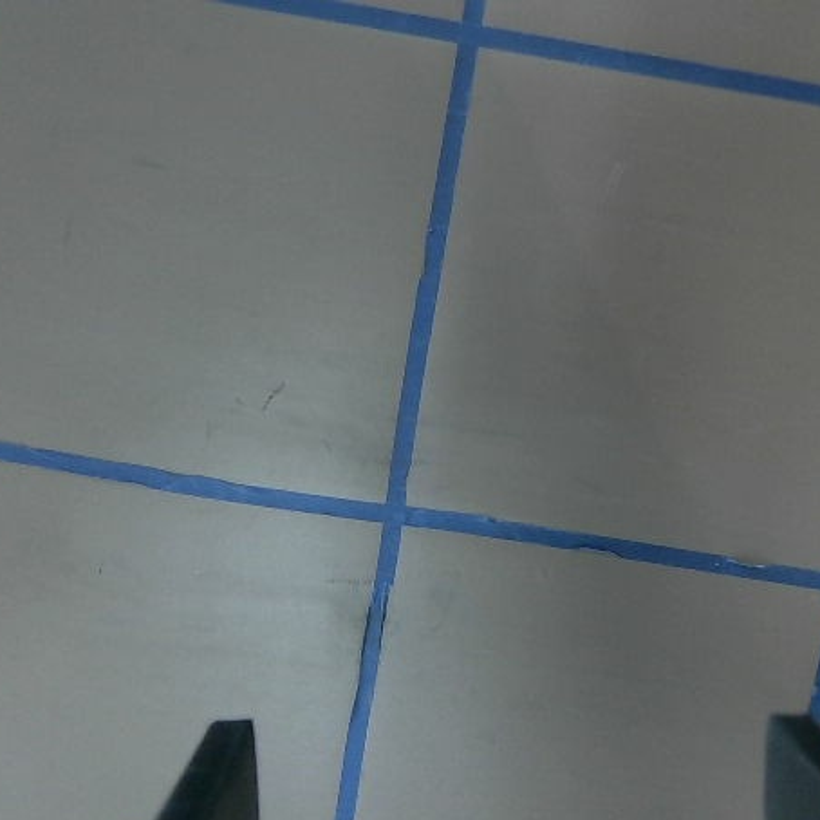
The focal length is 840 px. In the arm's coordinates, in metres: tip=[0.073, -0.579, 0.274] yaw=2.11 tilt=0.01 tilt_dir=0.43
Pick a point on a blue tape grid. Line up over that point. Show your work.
Blue tape grid: at (401, 515)
Spot straight below the gripper: (465, 486)
Gap right in the picture: about -0.032 m
Gap up in the picture: about -0.015 m
Picture right, in the arm's axes = (cos(yaw), sin(yaw)) = (cos(2.11), sin(2.11)) = (-0.513, 0.858)
Picture up, in the arm's axes = (-sin(yaw), cos(yaw)) = (-0.858, -0.513)
Move = gap right * picture right + gap up * picture up = -0.032 * (-0.513, 0.858) + (-0.015) * (-0.858, -0.513) = (0.029, -0.020) m
New position = tip + move = (0.073, -0.579) + (0.029, -0.020) = (0.102, -0.599) m
Length of the move = sqrt(0.029^2 + (-0.020)^2) = 0.035 m
Lined up before the move (within 0.02 m)? 0.035 >= 0.02, so no
